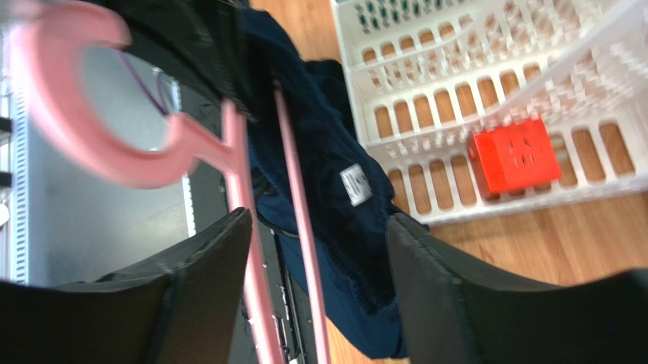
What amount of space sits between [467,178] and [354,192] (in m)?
0.15

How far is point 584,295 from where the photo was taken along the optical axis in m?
0.04

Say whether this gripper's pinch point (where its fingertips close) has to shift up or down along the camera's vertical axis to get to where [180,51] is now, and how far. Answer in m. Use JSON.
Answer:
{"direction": "up", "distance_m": 0.091}

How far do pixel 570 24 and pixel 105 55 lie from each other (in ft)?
2.28

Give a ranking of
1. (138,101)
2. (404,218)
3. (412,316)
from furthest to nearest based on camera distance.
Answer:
(138,101) → (404,218) → (412,316)

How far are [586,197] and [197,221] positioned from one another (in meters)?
0.46

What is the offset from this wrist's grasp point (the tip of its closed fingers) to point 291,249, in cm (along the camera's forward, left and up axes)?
(26.1, 3.5, -6.9)

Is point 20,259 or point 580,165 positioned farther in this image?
point 20,259

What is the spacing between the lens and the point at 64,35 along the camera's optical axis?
0.13 meters

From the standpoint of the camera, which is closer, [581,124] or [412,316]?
[412,316]

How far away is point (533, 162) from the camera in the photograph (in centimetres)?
28.5

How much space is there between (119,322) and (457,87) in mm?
400

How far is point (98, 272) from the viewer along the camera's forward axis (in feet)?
1.65

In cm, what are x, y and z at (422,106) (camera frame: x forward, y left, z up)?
(38.7, -12.3, 8.8)

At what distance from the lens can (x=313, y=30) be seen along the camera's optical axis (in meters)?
0.45

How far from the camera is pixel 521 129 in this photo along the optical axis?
29.2cm

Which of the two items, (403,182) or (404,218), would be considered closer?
(404,218)

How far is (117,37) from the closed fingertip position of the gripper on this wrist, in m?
0.13

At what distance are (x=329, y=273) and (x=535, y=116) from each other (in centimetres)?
25.0

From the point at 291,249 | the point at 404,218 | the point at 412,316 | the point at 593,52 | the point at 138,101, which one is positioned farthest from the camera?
the point at 138,101

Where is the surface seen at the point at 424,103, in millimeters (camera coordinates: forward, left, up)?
(387, -125, 92)

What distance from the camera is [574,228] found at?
32.2cm

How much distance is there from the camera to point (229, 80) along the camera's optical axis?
210 millimetres

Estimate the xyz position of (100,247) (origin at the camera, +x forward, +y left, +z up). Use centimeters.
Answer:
(51.0, 34.6, -10.6)

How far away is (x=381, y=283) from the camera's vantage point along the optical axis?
0.959 feet

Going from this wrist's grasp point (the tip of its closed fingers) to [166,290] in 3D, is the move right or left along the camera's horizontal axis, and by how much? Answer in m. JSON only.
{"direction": "left", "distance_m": 0.032}

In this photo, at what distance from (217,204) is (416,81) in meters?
0.30
